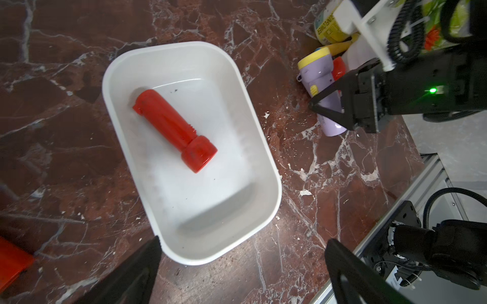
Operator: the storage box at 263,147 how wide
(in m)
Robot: Close to 0.165 m.
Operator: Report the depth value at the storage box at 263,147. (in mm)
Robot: Estimated at 242 mm.
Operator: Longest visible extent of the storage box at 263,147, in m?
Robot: It's about 0.246 m long.
